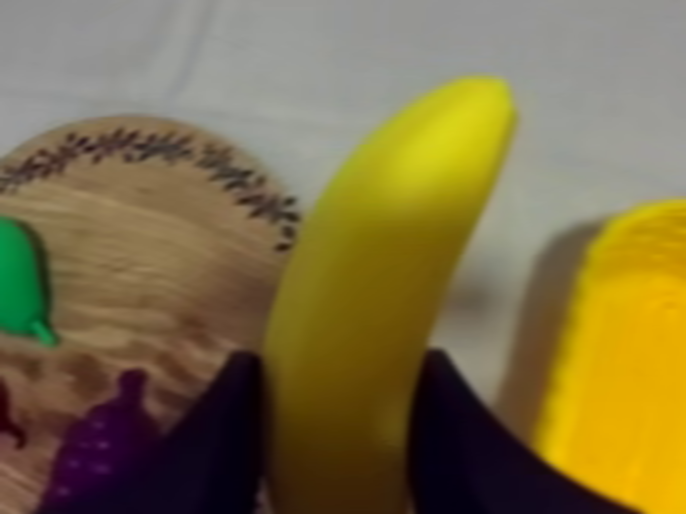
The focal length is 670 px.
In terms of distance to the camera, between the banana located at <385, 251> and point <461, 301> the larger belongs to point <461, 301>.
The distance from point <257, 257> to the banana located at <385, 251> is 28.4 cm.
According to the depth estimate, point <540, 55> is 42.7 cm from the camera.
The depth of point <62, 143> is 40.8 cm.
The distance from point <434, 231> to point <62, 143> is 36.4 cm.
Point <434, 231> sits 11.1 cm from the camera.
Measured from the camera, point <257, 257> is 38.9 cm away.
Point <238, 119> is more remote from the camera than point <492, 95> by 30.5 cm.
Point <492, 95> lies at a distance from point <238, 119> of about 32.5 cm.
